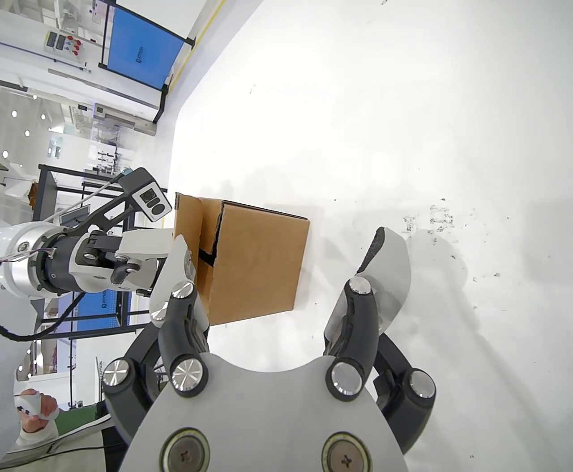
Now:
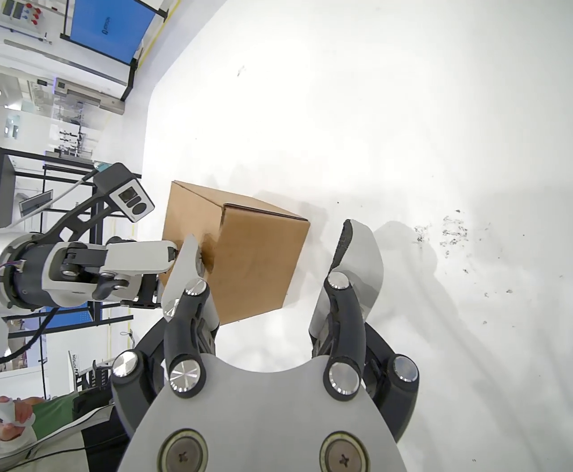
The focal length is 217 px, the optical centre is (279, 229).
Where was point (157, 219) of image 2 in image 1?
hidden
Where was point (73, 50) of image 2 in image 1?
[110, 78]
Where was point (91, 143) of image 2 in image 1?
[126, 162]
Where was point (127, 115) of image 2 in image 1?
[159, 136]
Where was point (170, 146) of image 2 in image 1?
[192, 160]
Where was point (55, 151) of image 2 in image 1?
[93, 169]
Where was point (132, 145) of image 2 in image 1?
[162, 163]
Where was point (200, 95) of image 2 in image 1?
[219, 113]
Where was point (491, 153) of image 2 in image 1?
[475, 144]
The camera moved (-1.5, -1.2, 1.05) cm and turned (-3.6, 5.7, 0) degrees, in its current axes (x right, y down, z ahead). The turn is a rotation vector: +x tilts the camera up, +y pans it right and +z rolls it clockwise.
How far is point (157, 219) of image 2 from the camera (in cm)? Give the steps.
In image 1: hidden, so can't triangulate
Depth: about 40.6 cm
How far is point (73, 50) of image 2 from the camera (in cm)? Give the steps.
In image 1: (110, 78)
Lens distortion: too large to triangulate
Depth: about 263.0 cm
